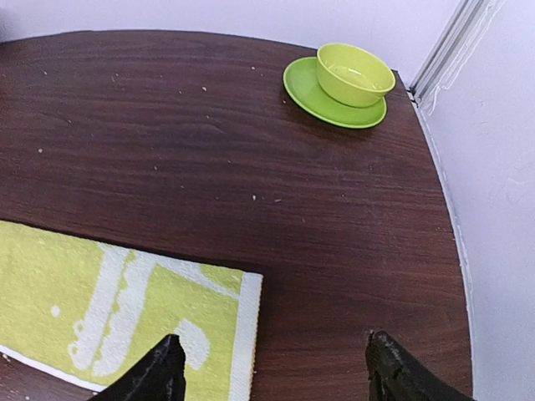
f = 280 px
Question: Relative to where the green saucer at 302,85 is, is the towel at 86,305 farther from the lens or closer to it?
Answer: closer

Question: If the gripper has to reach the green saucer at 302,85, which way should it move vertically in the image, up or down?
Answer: up

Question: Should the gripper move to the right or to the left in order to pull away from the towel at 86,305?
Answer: right

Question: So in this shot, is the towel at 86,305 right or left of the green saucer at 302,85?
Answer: left

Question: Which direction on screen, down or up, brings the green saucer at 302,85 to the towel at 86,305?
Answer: down

